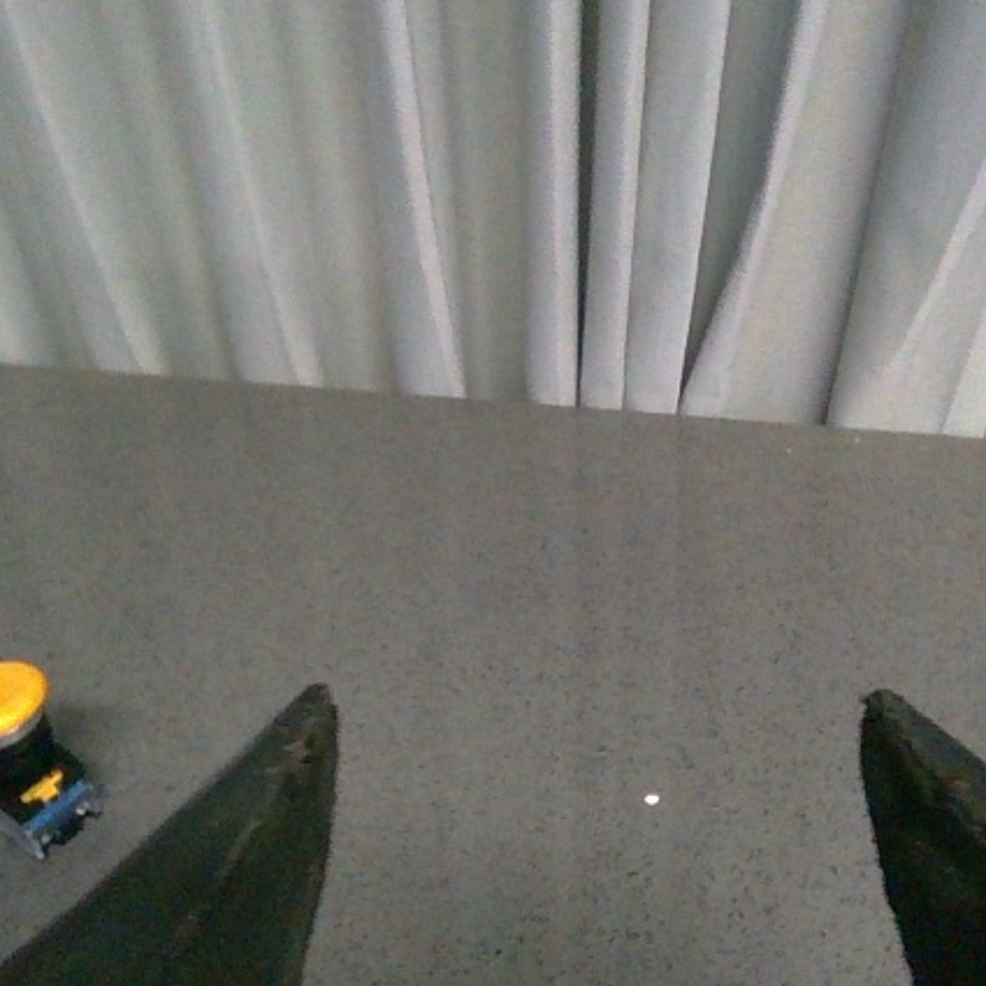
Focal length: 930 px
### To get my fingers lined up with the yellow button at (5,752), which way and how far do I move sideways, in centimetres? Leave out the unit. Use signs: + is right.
-20

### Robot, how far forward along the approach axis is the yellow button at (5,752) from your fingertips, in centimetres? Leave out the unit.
17

